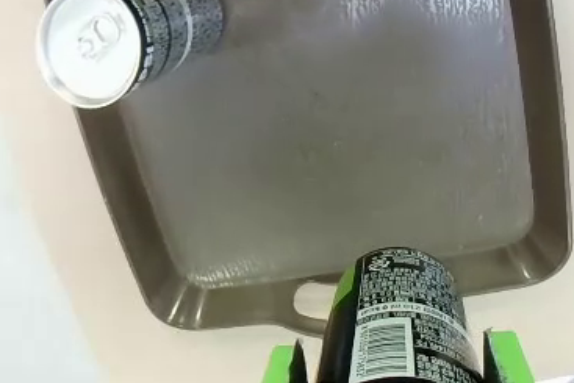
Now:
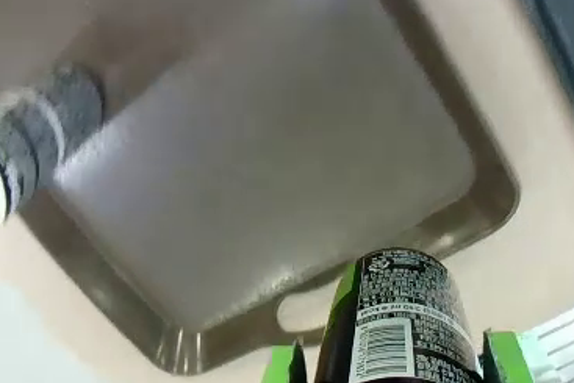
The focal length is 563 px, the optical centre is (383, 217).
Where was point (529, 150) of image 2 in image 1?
out of view
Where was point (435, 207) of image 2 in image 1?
[481, 246]
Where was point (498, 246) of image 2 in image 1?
[517, 300]
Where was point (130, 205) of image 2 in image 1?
[195, 142]
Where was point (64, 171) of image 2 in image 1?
hidden
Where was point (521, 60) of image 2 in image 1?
out of view
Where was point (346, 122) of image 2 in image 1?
[439, 142]
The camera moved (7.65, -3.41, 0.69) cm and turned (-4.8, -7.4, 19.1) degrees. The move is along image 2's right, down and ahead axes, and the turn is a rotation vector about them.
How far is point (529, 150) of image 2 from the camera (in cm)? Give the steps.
In image 1: out of view, so can't triangulate
Depth ≈ 33.5 cm
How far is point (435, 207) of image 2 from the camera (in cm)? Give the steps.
In image 1: (481, 246)
Lens distortion: small
Corrected for the turn = (481, 246) rotated by (4.8, 7.4, -19.1) degrees = (553, 153)
Parallax in x = 553 - 435 = 118 px
Pixels from centre = 553 - 383 = 170 px
Depth = (focal length * move right - pixels from centre * move ahead) / parallax = (563 * 7.65 - 170 * 0.69) / 118 = (4306.95 - 117.3) / 118 = 4189.65 / 118 = 35.5 cm
